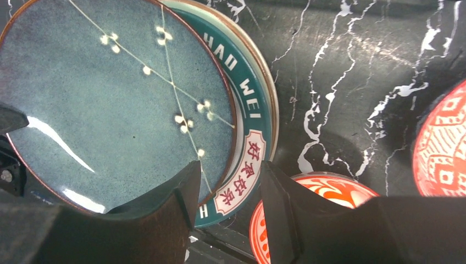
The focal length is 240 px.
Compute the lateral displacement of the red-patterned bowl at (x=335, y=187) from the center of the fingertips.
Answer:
81 mm to the right.
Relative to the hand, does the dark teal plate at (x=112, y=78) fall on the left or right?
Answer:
Left.
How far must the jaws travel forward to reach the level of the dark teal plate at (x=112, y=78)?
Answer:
88 mm.
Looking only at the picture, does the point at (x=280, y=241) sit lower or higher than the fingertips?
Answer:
Lower.
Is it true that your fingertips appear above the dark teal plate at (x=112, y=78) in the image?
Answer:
No.
